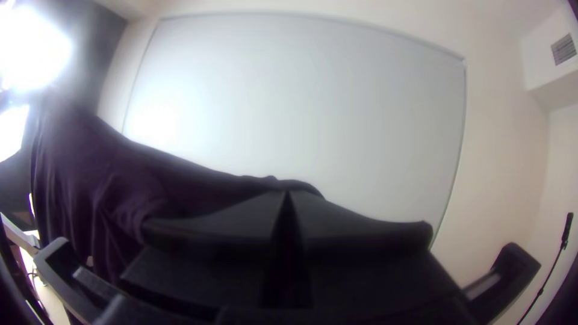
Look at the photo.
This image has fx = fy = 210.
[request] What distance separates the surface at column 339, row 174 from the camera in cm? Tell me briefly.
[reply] 76.8 centimeters from the camera.
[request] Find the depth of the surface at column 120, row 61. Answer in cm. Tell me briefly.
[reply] I'd say 106.7 centimeters.
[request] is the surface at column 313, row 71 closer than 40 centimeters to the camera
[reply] No
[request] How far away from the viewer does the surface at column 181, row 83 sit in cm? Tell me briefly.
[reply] 90.9 centimeters.
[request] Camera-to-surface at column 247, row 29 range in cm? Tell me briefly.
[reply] 86.6 centimeters, roughly.
